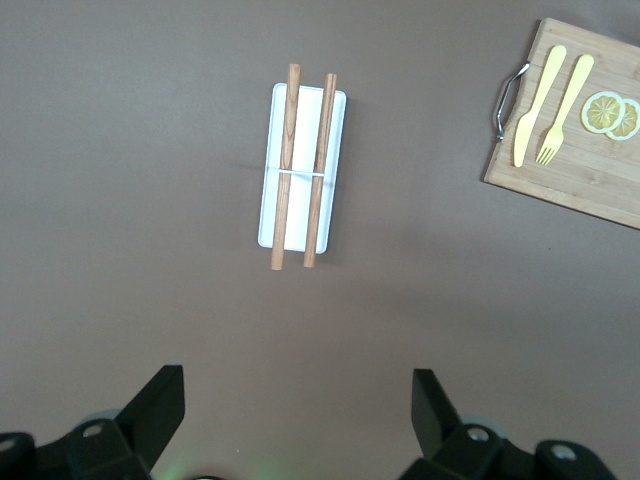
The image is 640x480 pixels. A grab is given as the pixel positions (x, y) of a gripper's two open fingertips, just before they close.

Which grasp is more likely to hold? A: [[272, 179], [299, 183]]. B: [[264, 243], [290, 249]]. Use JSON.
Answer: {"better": "A", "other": "off_balance"}

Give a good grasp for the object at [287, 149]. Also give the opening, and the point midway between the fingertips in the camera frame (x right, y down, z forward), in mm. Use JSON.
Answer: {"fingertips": [[266, 179], [325, 181]], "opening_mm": 75, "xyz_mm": [-34, -80, 486]}

